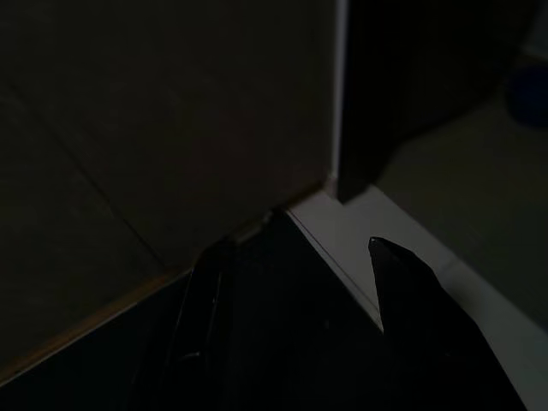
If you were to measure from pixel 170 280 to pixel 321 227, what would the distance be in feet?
1.458

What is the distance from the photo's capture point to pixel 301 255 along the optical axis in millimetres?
941

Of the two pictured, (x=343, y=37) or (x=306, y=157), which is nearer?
(x=343, y=37)

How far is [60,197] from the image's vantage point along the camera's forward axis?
59.5 centimetres

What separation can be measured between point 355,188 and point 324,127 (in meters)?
0.252

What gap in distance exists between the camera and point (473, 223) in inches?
38.10

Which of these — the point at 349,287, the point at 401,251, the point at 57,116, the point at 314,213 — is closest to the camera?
the point at 401,251

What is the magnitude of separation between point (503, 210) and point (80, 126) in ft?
3.493

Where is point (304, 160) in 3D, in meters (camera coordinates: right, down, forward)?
(0.075, -0.096, 0.882)

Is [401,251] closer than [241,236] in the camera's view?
Yes

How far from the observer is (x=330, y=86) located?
2.585 feet

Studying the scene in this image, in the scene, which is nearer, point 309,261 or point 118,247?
point 118,247

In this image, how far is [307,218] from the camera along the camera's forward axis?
100.9cm

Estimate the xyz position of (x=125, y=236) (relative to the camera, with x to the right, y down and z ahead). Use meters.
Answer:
(-0.318, 0.082, 0.731)

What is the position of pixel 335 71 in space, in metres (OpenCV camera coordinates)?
(0.133, -0.280, 0.764)

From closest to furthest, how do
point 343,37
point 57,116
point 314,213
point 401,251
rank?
point 401,251 → point 57,116 → point 343,37 → point 314,213

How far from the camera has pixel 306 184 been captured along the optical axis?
94.6cm

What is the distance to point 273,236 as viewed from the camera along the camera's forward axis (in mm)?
982

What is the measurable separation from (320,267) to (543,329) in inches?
20.91

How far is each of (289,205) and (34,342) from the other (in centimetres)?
72.9

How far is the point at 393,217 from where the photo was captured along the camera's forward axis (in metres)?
0.988

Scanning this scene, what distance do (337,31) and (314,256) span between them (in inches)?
21.61

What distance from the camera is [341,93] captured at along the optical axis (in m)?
0.792
